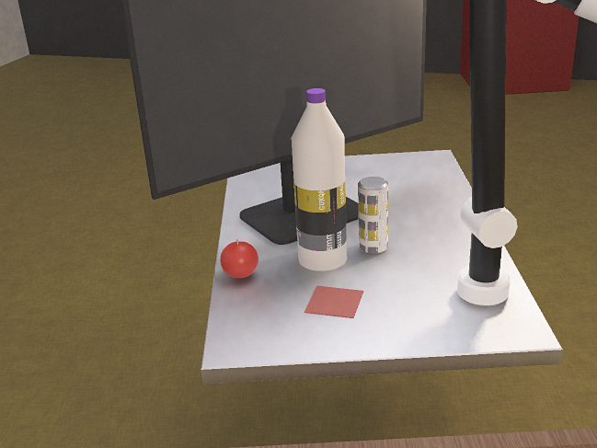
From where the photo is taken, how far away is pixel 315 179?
4.066 ft

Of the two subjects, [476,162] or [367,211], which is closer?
[476,162]

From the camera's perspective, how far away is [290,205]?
4.908 feet

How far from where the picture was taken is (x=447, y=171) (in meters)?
1.674

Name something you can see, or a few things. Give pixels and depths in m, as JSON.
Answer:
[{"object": "can", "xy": [373, 214], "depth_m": 1.320}, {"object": "bottle", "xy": [319, 187], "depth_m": 1.245}, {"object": "tile", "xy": [334, 302], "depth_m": 1.223}, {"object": "monitor", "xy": [260, 63], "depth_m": 1.331}]

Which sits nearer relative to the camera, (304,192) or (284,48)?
(304,192)

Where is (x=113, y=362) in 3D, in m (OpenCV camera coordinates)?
(-0.521, 0.391, 2.102)

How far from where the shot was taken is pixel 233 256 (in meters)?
1.275

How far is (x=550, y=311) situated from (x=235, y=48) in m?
1.378

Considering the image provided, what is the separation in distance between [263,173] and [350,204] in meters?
0.279

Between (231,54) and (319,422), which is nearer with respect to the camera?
(231,54)

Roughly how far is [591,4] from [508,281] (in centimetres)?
43.5

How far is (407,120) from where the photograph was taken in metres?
1.575

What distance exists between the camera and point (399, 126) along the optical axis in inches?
61.71

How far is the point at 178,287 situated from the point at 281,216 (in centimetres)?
104.1

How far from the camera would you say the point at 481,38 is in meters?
1.015

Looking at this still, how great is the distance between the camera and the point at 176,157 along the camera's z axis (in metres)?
1.306

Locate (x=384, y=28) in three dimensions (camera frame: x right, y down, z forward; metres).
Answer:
(0.166, -0.375, 1.454)
